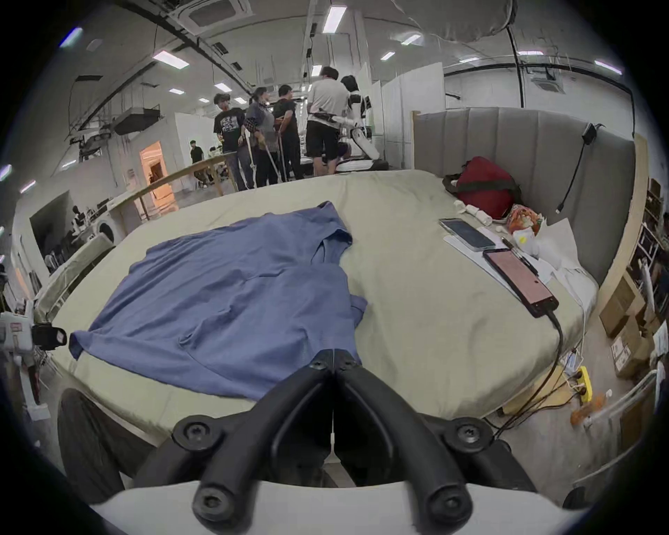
depth gap the spot at column 194, row 192 vs the spot at column 275, row 165 (inches) = 116
the spot at column 221, row 286 distance from viewpoint (inches) = 12
the spot at column 397, row 223 distance from viewpoint (inches) = 17
the spot at column 375, row 322 depth (inches) = 9
spatial distance the spot at column 397, row 223 to the spot at column 275, row 165 (inches) = 87
